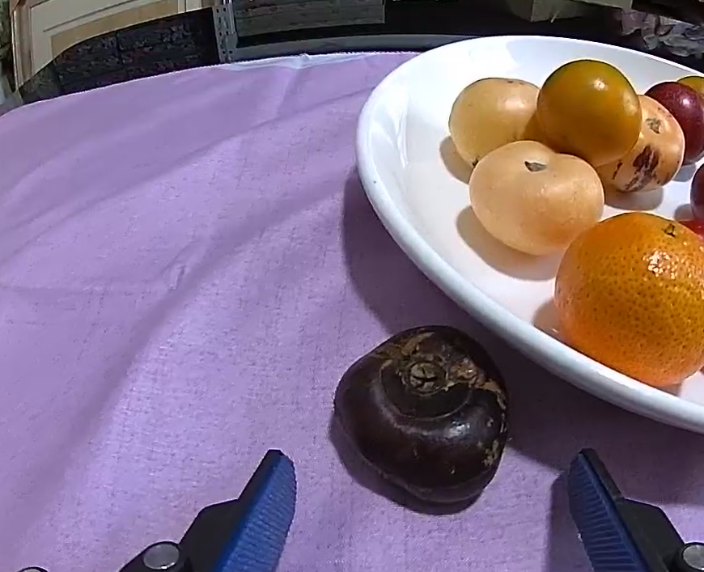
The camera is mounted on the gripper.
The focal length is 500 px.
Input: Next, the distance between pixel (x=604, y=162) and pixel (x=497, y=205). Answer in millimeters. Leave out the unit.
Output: 45
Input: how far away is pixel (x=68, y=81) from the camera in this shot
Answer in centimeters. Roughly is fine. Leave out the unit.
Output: 128
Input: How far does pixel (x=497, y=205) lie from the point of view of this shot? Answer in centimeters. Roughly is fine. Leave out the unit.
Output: 15
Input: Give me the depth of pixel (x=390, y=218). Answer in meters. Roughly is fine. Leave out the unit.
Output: 0.14
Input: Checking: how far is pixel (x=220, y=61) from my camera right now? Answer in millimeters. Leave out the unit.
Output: 1256
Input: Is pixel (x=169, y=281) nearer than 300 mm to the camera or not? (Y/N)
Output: Y
